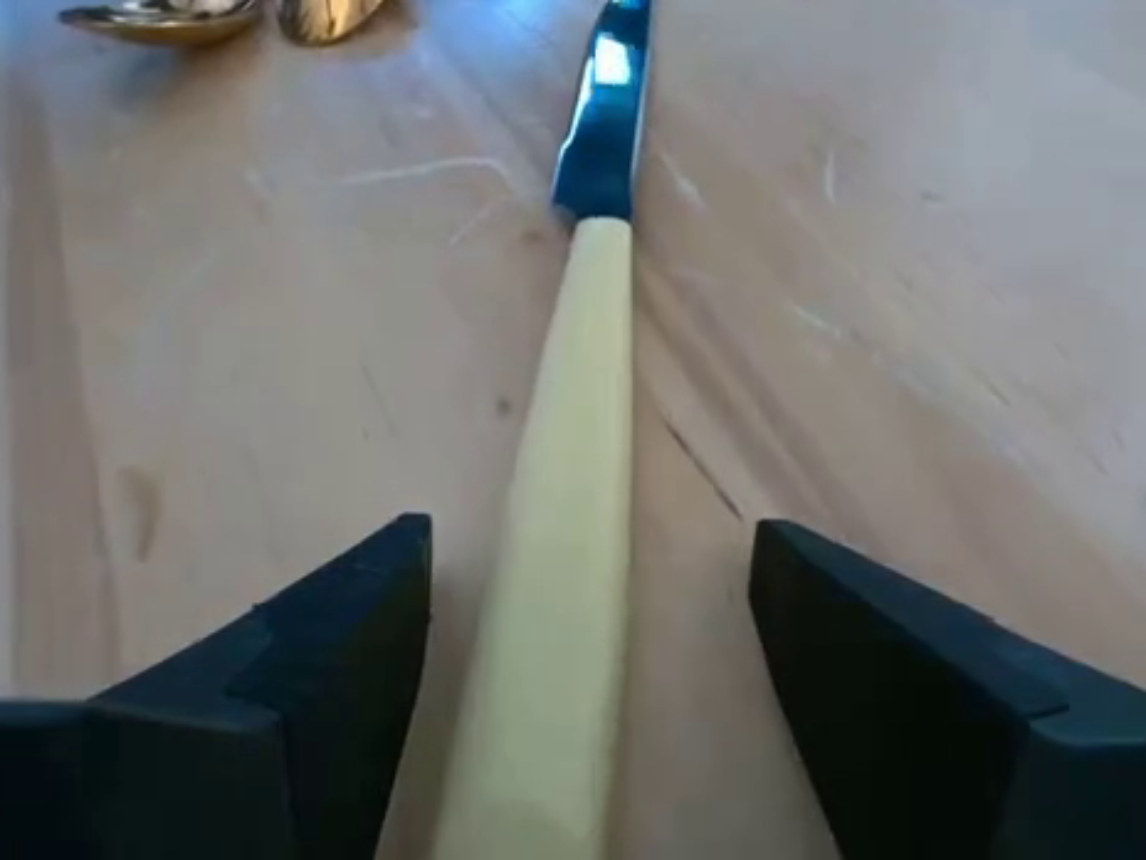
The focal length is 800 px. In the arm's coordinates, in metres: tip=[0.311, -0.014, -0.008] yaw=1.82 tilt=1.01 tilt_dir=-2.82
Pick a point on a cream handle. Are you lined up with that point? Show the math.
Cream handle: at (576, 465)
Spot straight below the gripper: (597, 562)
Error right in the image ≈ -0.001 m
Error up in the image ≈ 0.007 m
Image right, in the arm's axes = (cos(yaw), sin(yaw)) = (cos(1.82), sin(1.82)) = (-0.247, 0.969)
Image up, in the arm's axes = (-sin(yaw), cos(yaw)) = (-0.969, -0.247)
Move = error right × image right + error up × image up = -0.001 × (-0.247, 0.969) + 0.007 × (-0.969, -0.247) = (-0.007, -0.003) m
Goal = tip + move = (0.311, -0.014) + (-0.007, -0.003) = (0.304, -0.017) m
Length of the move = √((-0.007)² + (-0.003)²) = 0.008 m
Lined up (within 0.02 m)? 0.008 < 0.02, so yes
